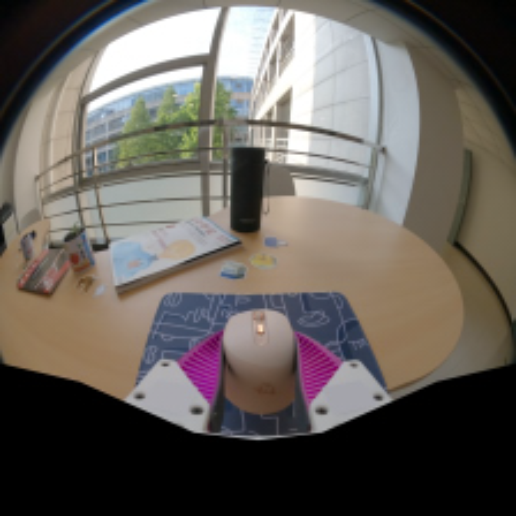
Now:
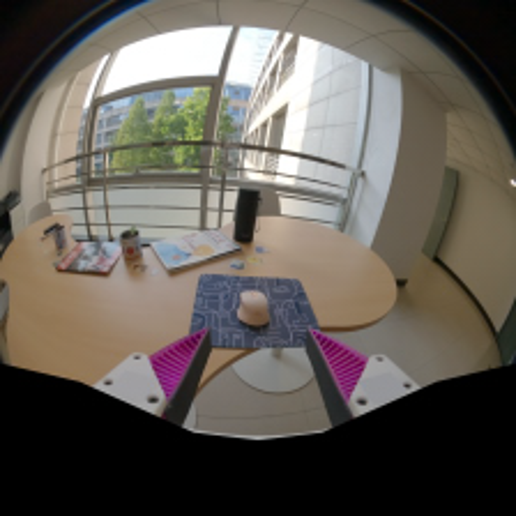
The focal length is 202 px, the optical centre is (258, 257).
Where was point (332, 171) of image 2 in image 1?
[349, 147]
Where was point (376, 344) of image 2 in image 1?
hidden
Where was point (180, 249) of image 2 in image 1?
[144, 251]
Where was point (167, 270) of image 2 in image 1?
[115, 287]
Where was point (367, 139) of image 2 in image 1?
[383, 112]
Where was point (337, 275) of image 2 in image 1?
[395, 277]
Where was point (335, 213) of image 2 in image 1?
[355, 194]
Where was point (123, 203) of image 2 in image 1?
[117, 201]
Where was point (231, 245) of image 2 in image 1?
[225, 238]
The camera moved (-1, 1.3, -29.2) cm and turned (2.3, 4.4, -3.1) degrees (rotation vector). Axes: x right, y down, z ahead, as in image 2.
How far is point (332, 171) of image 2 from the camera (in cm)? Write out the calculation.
Match in image 1: (349, 147)
Lens distortion: too large to triangulate
Depth ≈ 197.4 cm
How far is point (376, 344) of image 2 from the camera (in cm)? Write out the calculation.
Match in image 1: hidden, so can't triangulate
Depth ≈ 133.6 cm
